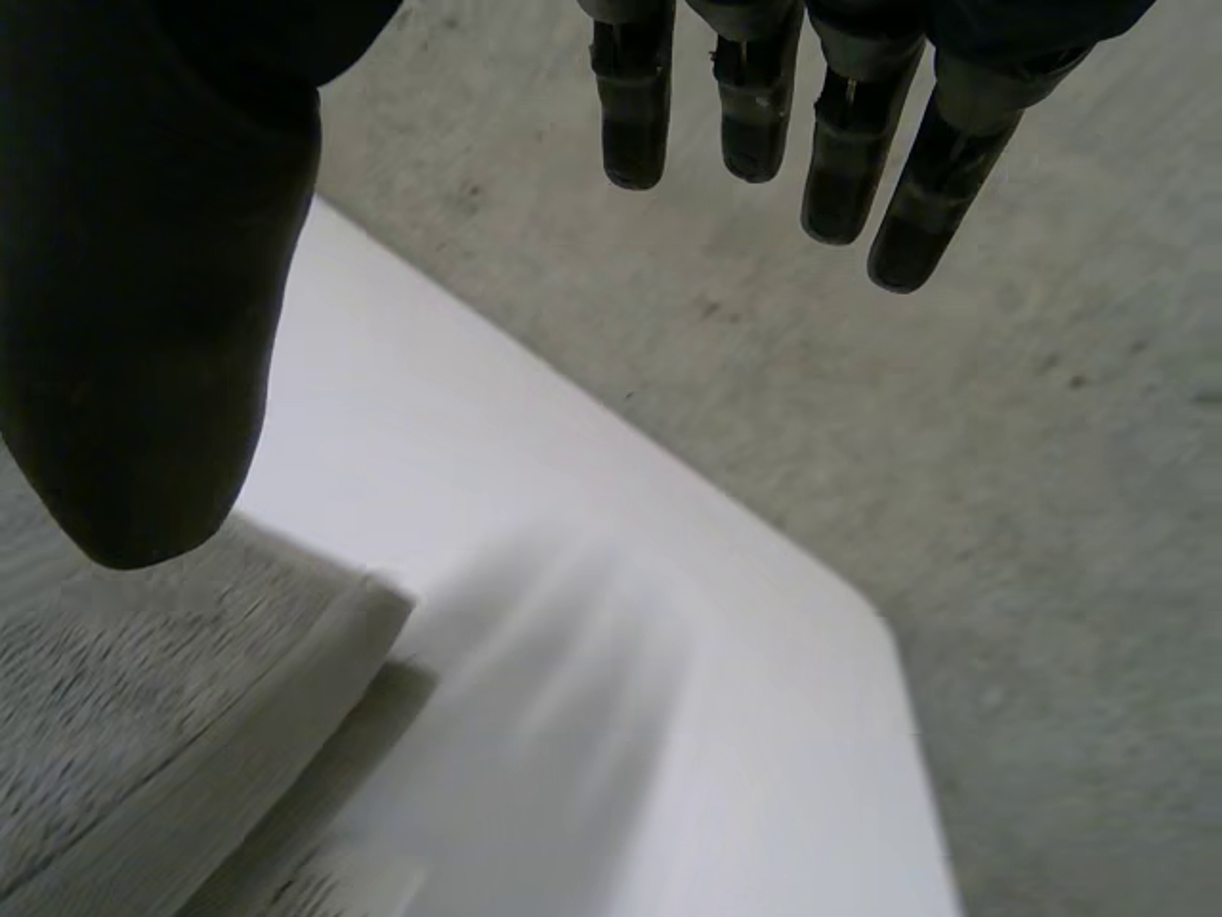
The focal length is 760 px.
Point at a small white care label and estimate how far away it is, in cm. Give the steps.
Location: (346, 879)
Edge pixels: (283, 878), (422, 878)
Size in pixels = 422 - 283 = 139 px
Physical size ≈ 3.1 cm
Distance from the camera = focal length × physical size / size in pixels = 760 × 3.1 / 139 = 16.9 cm
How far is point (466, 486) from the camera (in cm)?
34.4
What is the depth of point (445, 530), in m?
0.303
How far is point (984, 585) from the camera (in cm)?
55.1
